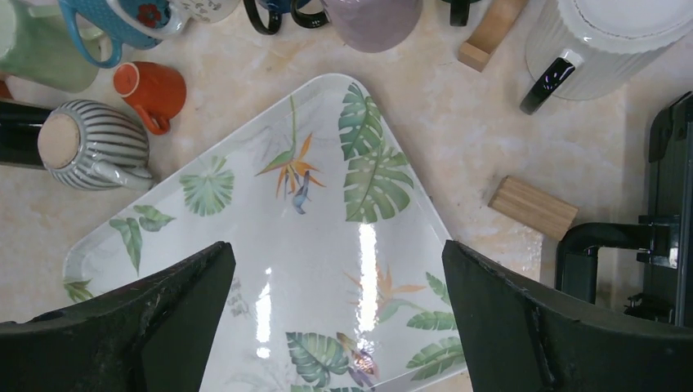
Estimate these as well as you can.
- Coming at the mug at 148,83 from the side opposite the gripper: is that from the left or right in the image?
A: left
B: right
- A
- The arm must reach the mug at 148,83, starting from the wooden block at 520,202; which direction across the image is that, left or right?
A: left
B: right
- A
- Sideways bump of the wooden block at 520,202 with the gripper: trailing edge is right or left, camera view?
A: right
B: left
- B
